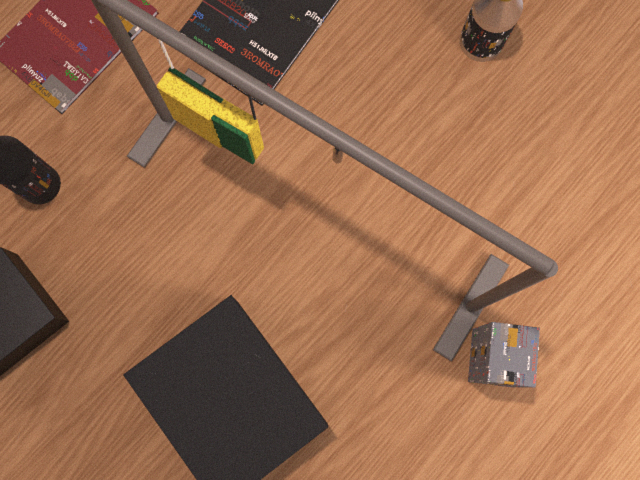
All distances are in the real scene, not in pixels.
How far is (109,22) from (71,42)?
37.8 cm

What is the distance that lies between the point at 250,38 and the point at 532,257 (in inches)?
24.62

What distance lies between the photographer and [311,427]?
1.008 meters

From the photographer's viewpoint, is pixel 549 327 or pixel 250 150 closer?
pixel 250 150

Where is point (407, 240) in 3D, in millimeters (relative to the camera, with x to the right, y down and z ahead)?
(126, 1, 1151)

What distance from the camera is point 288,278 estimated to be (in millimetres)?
1141

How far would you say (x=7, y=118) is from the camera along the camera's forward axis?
1182mm

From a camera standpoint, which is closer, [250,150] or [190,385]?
[250,150]

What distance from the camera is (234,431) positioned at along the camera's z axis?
1.007 meters

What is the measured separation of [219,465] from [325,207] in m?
0.388

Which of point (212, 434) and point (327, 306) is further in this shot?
point (327, 306)

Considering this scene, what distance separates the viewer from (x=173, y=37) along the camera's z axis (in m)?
0.780

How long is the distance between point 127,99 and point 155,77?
0.053 metres

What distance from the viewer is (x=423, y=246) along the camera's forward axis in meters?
1.150

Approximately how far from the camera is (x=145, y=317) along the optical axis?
3.709 feet

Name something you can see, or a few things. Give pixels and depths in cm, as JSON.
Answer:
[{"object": "sponge", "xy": [190, 104], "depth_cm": 88.7}]

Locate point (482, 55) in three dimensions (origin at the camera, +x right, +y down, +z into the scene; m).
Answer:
(0.238, -0.271, 1.177)

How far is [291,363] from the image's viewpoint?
3.674 feet
